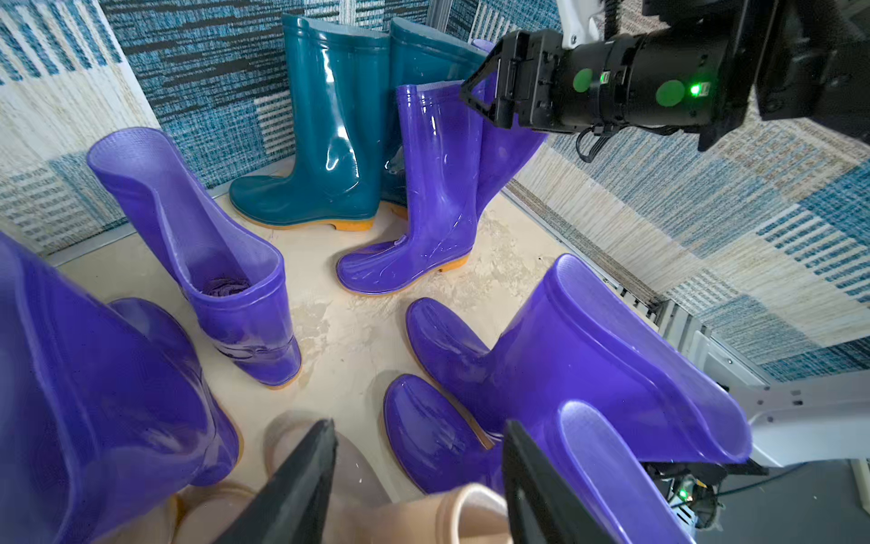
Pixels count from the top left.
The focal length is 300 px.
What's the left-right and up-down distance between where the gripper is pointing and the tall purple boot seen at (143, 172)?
18.2 centimetres left; 4.8 centimetres up.
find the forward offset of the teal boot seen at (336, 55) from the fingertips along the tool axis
Around 40.2 centimetres.
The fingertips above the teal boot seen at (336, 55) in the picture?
No.
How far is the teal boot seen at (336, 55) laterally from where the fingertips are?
10.8 centimetres left.
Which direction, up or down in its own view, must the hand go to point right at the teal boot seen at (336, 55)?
Up.
